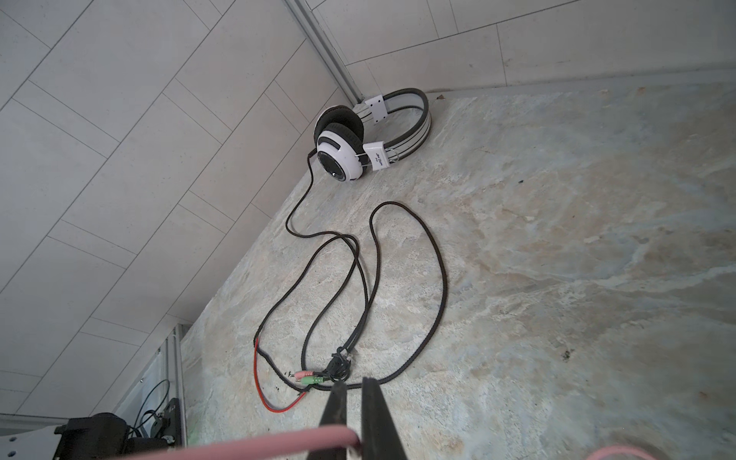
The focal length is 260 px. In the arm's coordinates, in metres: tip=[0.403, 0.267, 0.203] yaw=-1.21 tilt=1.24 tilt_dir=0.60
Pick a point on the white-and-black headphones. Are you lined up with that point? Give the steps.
White-and-black headphones: at (346, 157)
Where the gripper would land if it went straight down: (477, 441)
Error right in the image: about -0.087 m
Error up in the image: about 0.370 m
Image right, in the arm's axes = (cos(yaw), sin(yaw)) = (cos(-1.21), sin(-1.21)) = (0.353, -0.936)
Image up, in the arm's axes = (-sin(yaw), cos(yaw)) = (0.936, 0.353)
Move = error right * image right + error up * image up = -0.087 * (0.353, -0.936) + 0.370 * (0.936, 0.353) = (0.316, 0.212) m
Target = tip + move = (0.403, 0.267) + (0.316, 0.212) = (0.719, 0.479) m
Distance to move = sqrt(0.316^2 + 0.212^2) = 0.381 m
Lined up (within 0.02 m)? 0.381 >= 0.02, so no
